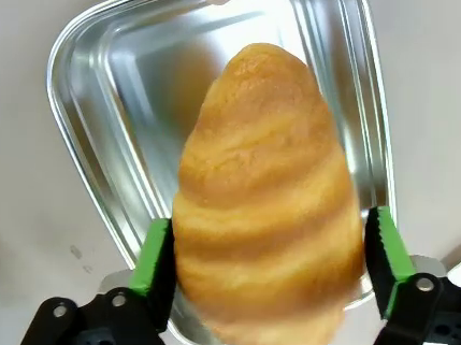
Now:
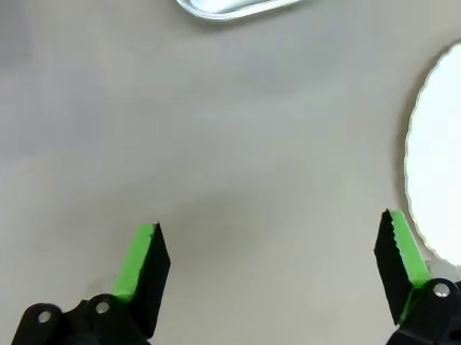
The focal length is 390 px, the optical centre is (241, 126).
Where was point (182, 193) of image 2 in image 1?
out of view
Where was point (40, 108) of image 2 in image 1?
hidden
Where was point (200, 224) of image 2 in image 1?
out of view
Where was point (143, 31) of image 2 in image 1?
hidden
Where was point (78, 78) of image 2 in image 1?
hidden
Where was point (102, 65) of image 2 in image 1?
hidden
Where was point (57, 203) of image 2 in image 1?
out of view
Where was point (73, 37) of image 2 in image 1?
[64, 289]
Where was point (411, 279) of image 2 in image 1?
on the gripper
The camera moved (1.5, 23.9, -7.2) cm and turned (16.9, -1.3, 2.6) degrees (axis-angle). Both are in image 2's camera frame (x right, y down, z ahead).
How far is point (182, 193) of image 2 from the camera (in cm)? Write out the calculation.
Same point in image 1: out of view, so can't triangulate
Depth by eye ≈ 27.7 cm
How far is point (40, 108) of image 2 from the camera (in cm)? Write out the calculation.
Same point in image 1: hidden, so can't triangulate
Depth by eye ≈ 25.7 cm
